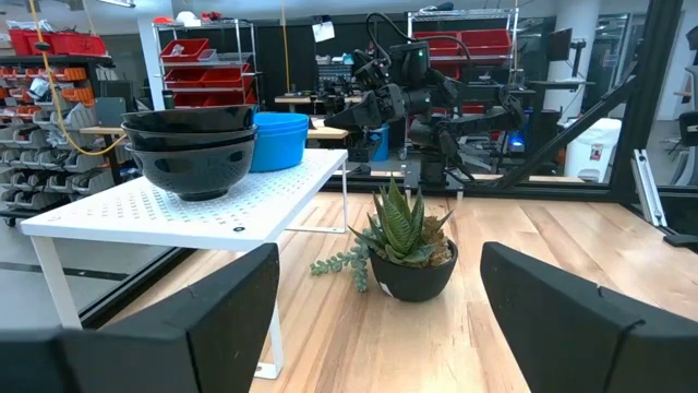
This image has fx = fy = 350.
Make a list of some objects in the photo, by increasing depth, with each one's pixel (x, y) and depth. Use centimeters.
1. black bowl: [141, 141], 28.9 cm
2. black bowl: [224, 118], 29.5 cm
3. black bowl: [203, 174], 30.8 cm
4. potted succulent plant: [409, 252], 37.8 cm
5. blue bowl: [285, 150], 45.0 cm
6. red plastic bin: [19, 39], 237.0 cm
7. red plastic bin: [32, 37], 237.1 cm
8. red plastic bin: [76, 44], 242.7 cm
9. black monitor: [558, 42], 347.3 cm
10. white bucket: [588, 156], 352.3 cm
11. red plastic bin: [485, 42], 355.8 cm
12. white metal shelf: [459, 14], 403.5 cm
13. red plastic bin: [227, 76], 422.6 cm
14. red plastic bin: [193, 48], 424.5 cm
15. red plastic bin: [177, 78], 431.5 cm
16. red plastic bin: [179, 99], 434.3 cm

